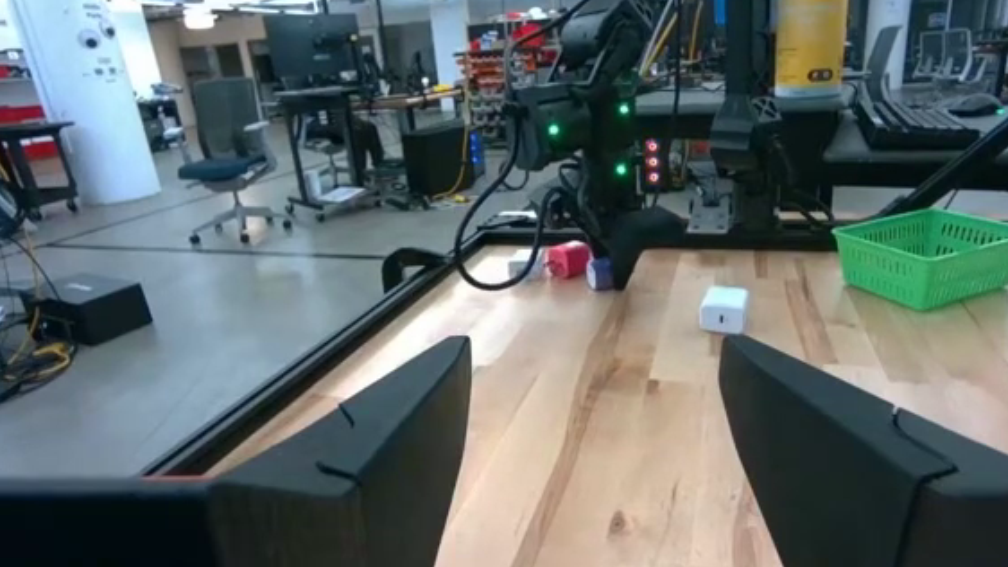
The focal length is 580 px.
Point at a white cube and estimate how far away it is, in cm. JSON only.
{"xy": [727, 300], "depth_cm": 52.2}
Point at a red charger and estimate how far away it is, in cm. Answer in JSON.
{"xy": [567, 257], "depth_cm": 67.8}
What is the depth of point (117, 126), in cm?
477.4
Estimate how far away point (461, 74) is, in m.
4.80
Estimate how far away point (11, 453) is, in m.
1.88
